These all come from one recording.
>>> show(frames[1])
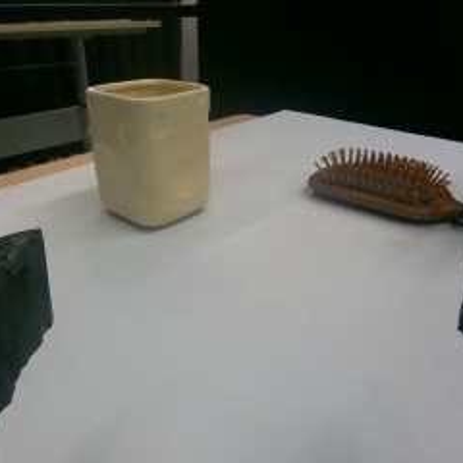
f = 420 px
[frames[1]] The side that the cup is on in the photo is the left.
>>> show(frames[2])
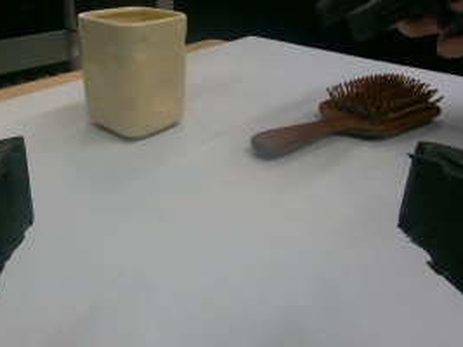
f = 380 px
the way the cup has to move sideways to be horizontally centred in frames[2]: right.
